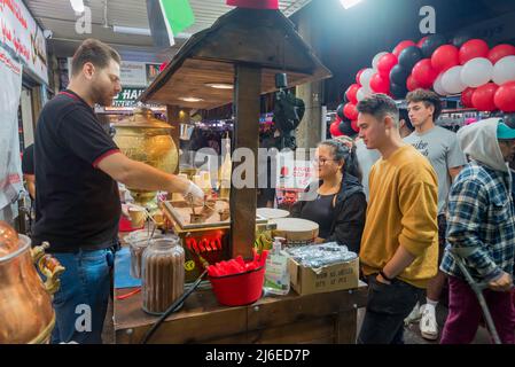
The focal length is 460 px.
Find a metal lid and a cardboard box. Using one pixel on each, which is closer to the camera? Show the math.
Metal lid: pixel (142, 120), depth ≈ 225.8 cm
Cardboard box: pixel (324, 276), depth ≈ 185.0 cm
Compare the depths: 185.0 < 225.8
Closer to the camera: cardboard box
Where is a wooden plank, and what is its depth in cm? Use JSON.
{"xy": [246, 141], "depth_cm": 186.6}
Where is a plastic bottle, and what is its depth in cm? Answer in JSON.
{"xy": [276, 271], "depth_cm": 184.6}
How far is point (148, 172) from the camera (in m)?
1.947
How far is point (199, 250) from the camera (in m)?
1.911
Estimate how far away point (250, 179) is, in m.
1.879
